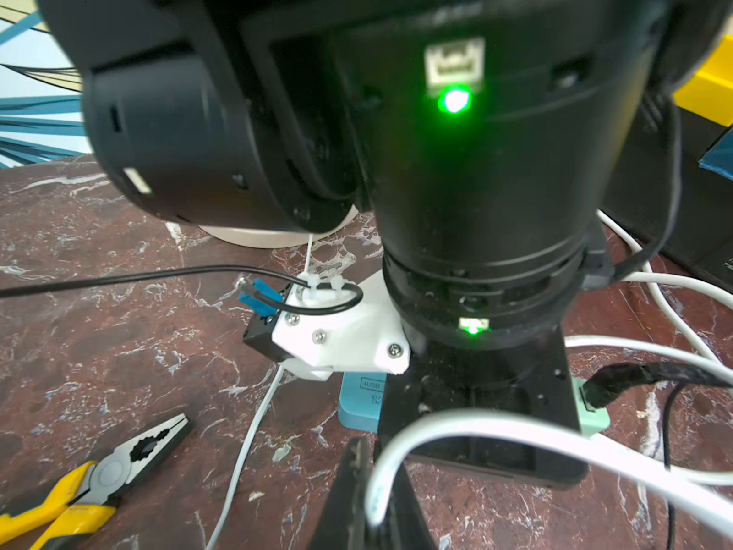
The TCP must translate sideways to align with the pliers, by 161 mm left.
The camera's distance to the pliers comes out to 171 mm.
